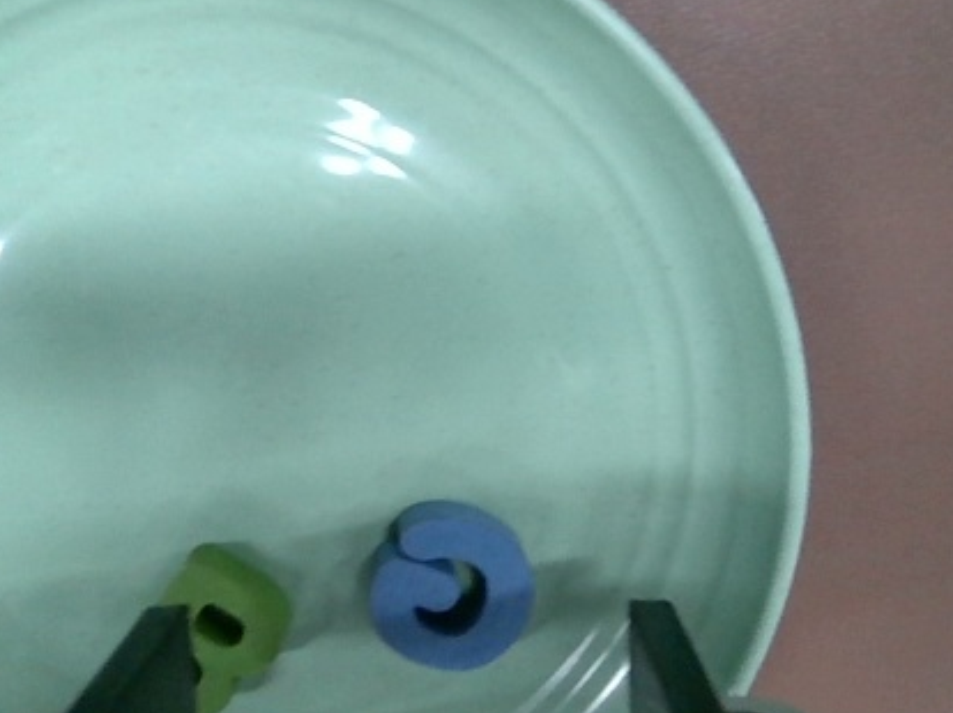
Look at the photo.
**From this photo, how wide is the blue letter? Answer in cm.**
Roughly 3.1 cm.

